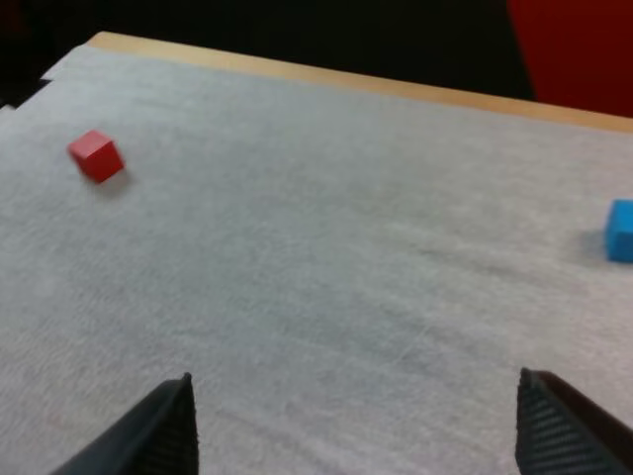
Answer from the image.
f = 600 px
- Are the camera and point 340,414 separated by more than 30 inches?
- no
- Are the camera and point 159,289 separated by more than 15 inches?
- yes
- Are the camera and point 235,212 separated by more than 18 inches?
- yes
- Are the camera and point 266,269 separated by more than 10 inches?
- yes
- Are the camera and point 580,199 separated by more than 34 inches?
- no
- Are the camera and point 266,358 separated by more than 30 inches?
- no
